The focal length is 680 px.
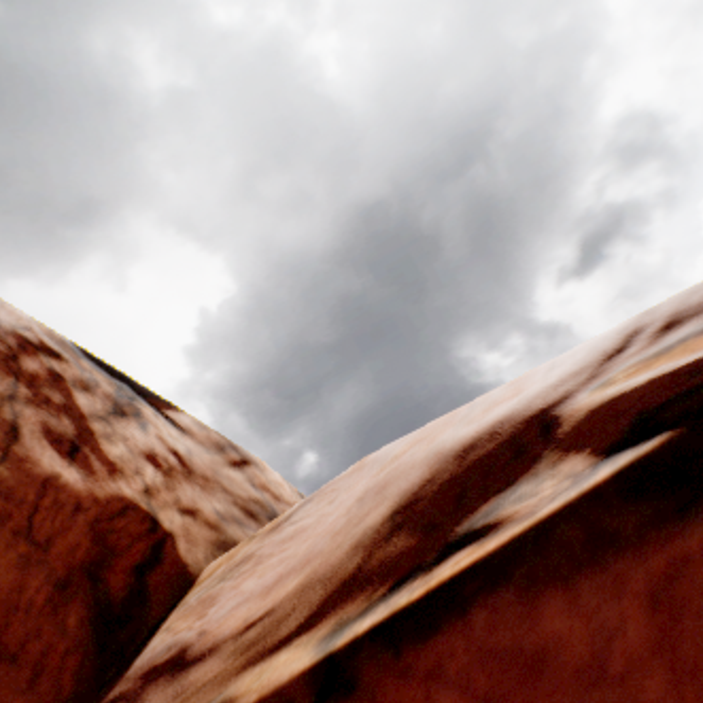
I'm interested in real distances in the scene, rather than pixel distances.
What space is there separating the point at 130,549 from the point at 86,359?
2893 millimetres

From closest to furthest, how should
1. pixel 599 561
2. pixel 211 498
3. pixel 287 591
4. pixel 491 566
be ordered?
pixel 599 561, pixel 491 566, pixel 287 591, pixel 211 498

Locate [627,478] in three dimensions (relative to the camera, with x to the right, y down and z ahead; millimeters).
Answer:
(1212, 576, 3003)

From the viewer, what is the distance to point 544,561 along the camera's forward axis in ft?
9.81

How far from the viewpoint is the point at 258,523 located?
28.4 ft

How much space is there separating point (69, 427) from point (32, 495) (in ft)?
3.57

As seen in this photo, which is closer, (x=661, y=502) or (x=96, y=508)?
(x=661, y=502)

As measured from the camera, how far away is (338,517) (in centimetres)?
579

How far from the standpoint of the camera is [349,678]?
3.16 m

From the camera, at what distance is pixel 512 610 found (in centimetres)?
294

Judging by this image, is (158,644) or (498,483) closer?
(498,483)

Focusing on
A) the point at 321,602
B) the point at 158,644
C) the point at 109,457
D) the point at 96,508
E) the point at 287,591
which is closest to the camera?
the point at 321,602

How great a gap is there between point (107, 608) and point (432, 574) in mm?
4135

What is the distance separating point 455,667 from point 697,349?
2.11m

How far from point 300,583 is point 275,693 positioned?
1.67 meters

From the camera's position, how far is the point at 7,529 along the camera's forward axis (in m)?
5.96

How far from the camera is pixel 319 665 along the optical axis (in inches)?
129

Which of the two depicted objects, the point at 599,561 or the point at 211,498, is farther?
the point at 211,498

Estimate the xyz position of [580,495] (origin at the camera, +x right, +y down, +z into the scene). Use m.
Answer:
(1.03, 0.67, 3.07)

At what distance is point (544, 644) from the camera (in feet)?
9.18

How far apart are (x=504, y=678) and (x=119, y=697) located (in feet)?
12.4

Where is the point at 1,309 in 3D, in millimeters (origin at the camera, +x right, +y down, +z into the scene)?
(-3983, -447, 7631)

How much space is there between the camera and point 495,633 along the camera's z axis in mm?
2924
